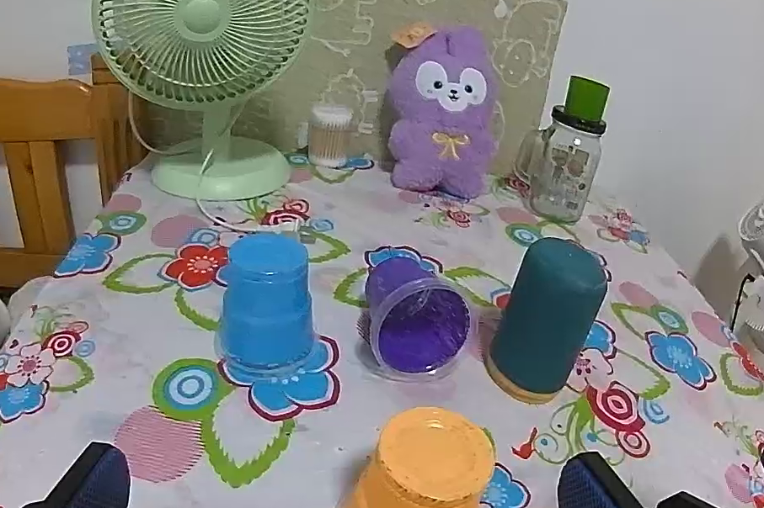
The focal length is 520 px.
I need the width of the blue cup located at (267, 333). (Unit: metres) Roughly is fine.
Answer: 0.06
the depth at the orange cup located at (412, 507) (metres)? Roughly is fine.
Answer: 0.21
Which is farther out, the green cap or the green fan?
Answer: green cap
